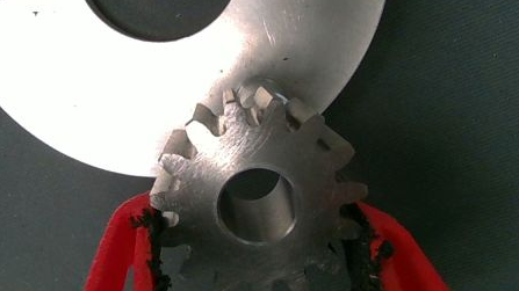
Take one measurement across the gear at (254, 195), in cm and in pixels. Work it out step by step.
True span ≈ 4.0 cm
Edge pixels: (183, 130), (334, 267)
Span in pixels = √((334 - 183)² + (267 - 130)²) = 204 px
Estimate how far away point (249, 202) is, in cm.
10.3
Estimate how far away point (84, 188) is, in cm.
15.1
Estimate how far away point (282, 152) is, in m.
0.083
